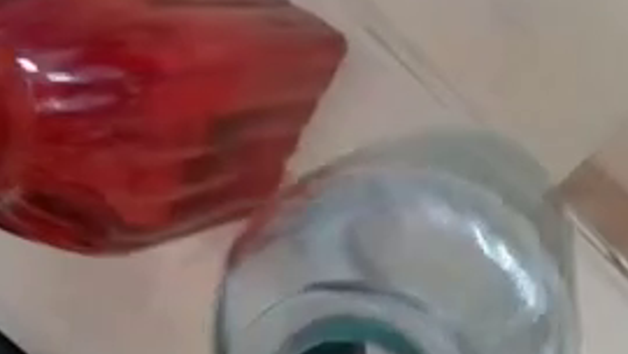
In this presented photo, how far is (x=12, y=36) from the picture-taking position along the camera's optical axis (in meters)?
0.117

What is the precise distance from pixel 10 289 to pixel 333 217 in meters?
0.145

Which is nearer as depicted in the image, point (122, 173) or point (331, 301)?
point (331, 301)

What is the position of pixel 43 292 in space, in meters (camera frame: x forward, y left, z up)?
(0.227, 0.073, -0.032)

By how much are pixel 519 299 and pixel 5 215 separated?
0.075m

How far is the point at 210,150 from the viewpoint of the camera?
0.482 ft

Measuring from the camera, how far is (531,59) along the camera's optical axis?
6.93 inches

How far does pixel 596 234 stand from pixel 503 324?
0.275 ft

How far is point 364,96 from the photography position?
0.623ft

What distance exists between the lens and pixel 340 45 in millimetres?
187

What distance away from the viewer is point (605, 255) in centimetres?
17.9

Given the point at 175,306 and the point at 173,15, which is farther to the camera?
the point at 175,306

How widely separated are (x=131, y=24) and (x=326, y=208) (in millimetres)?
46

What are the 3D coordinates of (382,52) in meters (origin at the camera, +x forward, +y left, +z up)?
(0.186, -0.017, 0.030)

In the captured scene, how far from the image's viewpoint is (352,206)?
0.379 feet

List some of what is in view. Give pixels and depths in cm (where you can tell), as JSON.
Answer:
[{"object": "clear vase", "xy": [419, 315]}, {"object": "red vase", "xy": [70, 82], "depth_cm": 12.0}]

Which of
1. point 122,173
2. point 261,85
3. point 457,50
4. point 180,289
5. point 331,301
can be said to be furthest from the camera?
point 180,289

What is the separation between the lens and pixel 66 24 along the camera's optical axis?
0.410 feet
